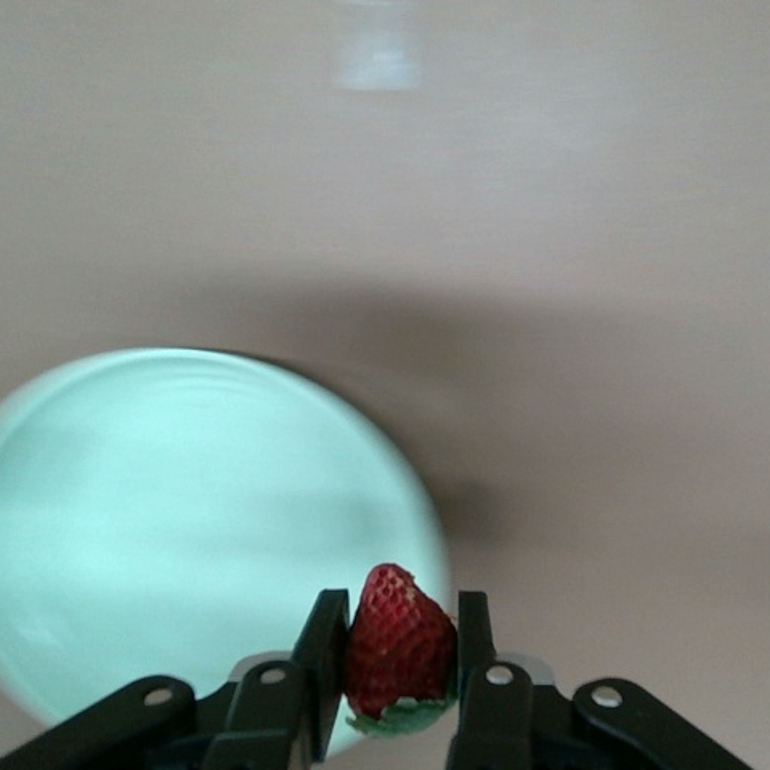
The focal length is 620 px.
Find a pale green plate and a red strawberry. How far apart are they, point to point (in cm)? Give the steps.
Pale green plate: pixel (161, 520), depth ≈ 27.1 cm
Red strawberry: pixel (398, 648), depth ≈ 13.9 cm
Gap in the image plane ≈ 11.3 cm
Depth gap = 27.1 − 13.9 = 13.2 cm
Straight-line distance = √(gap in the image plane² + depth gap²) = √(11.3² + 13.2²) = 17.4 cm
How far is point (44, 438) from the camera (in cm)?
25.2
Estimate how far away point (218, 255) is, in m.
0.24
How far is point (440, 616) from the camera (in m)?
0.15
